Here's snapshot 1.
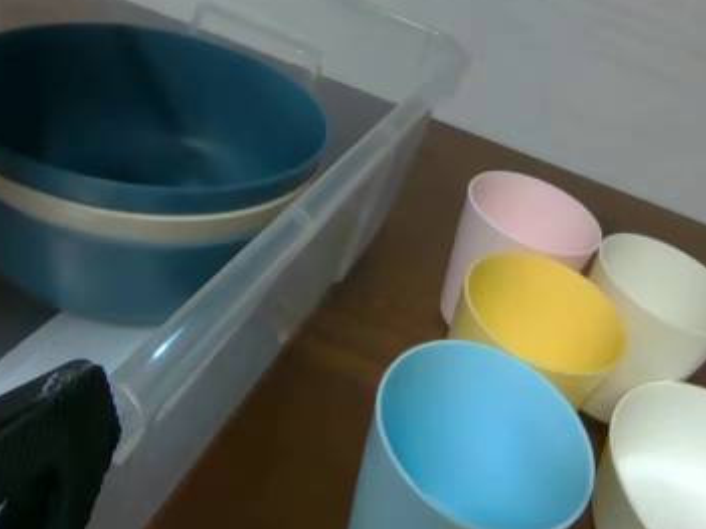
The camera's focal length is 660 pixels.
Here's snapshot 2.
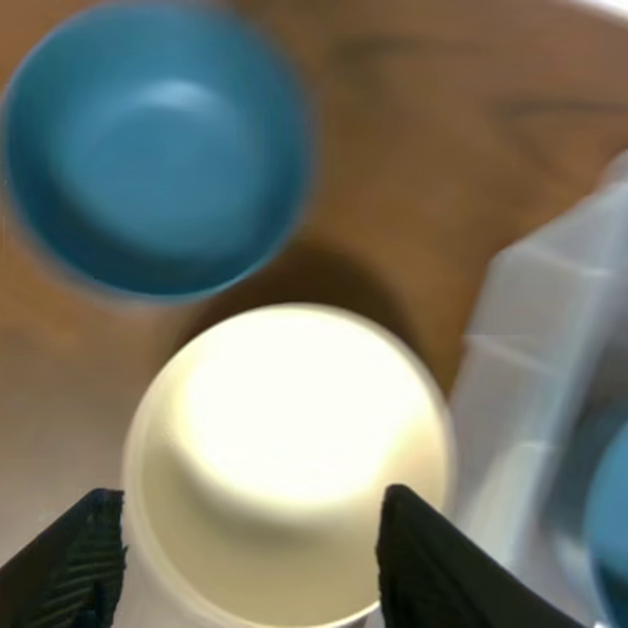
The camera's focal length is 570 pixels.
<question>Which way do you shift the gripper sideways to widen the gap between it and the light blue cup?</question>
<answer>right</answer>
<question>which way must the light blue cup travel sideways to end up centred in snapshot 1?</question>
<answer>left</answer>
